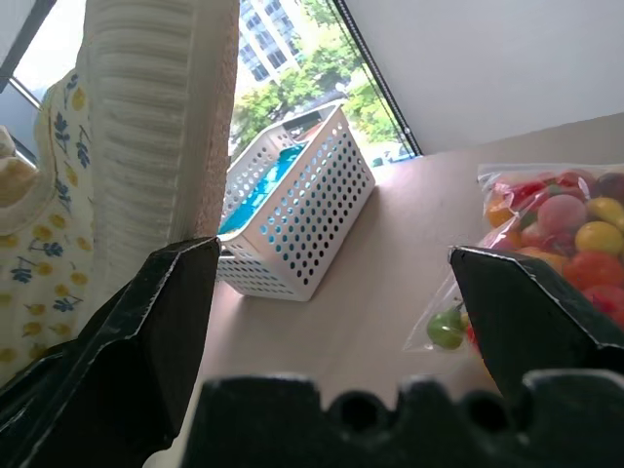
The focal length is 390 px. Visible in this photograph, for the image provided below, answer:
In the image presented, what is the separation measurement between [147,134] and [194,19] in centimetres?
2.9

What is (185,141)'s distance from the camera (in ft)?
0.31

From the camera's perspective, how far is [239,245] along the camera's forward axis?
1.414 feet

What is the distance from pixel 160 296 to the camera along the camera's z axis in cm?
6.4

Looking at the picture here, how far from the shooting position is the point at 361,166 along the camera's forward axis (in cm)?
55.2

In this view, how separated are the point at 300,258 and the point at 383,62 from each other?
1.769 ft

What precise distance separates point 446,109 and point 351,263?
1.577 feet

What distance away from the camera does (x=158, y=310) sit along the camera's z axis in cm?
6.3

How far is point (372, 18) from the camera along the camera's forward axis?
74.4cm

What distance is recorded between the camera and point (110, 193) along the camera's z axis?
104mm

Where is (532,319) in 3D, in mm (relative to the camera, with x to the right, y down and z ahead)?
(40, 15, 69)

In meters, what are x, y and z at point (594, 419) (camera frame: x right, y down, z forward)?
(0.033, 0.022, 0.045)

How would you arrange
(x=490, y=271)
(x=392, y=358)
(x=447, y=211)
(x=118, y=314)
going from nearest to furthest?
(x=118, y=314) → (x=490, y=271) → (x=392, y=358) → (x=447, y=211)

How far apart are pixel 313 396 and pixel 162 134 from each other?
0.241 feet

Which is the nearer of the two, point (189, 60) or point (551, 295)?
point (551, 295)

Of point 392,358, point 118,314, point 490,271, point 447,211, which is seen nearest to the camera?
point 118,314

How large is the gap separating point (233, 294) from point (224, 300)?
0.02 meters

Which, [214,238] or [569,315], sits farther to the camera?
[214,238]

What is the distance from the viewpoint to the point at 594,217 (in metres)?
0.27

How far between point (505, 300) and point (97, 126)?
4.16 inches

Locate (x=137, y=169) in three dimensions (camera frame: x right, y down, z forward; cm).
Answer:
(-4.3, -1.6, 9.7)

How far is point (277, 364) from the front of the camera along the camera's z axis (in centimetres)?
43.1

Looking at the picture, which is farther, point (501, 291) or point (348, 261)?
point (348, 261)
